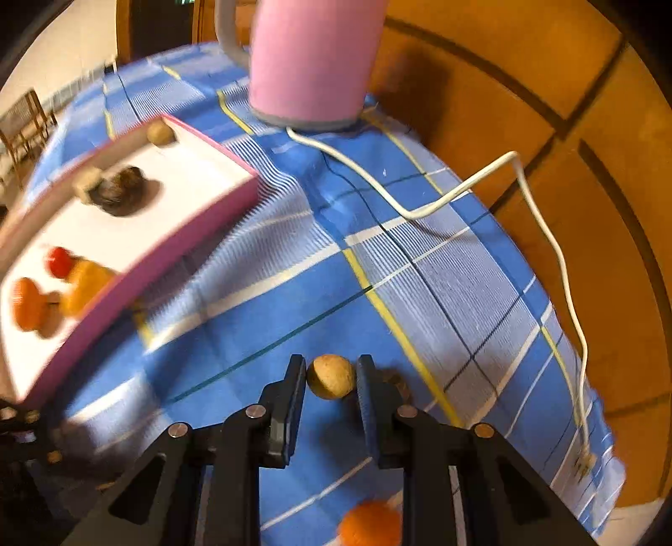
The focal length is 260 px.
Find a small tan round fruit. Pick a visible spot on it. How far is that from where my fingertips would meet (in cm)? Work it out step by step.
Where the fingertips would meet: at (332, 364), depth ≈ 12.9 cm
Small tan round fruit: at (332, 376), depth ≈ 11.5 cm
Forward = object depth - fingertip depth = 11.5 - 12.9 = -1.4 cm
Right of the fingertips ≈ 0.0 cm
Down from the fingertips ≈ 0.2 cm
Distance = √(forward² + right² + down²) = √((-1.4)² + 0.0² + 0.2²) = 1.4 cm
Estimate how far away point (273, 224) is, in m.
0.173
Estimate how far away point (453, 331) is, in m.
0.190
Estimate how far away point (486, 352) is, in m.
0.190
